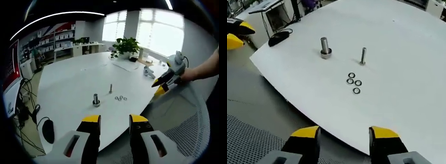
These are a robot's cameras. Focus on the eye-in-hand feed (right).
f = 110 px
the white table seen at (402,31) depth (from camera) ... 41.3 centimetres
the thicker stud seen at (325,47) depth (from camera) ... 31.6 centimetres
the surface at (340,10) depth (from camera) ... 57.9 centimetres
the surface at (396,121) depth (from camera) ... 21.6 centimetres
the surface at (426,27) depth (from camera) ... 44.5 centimetres
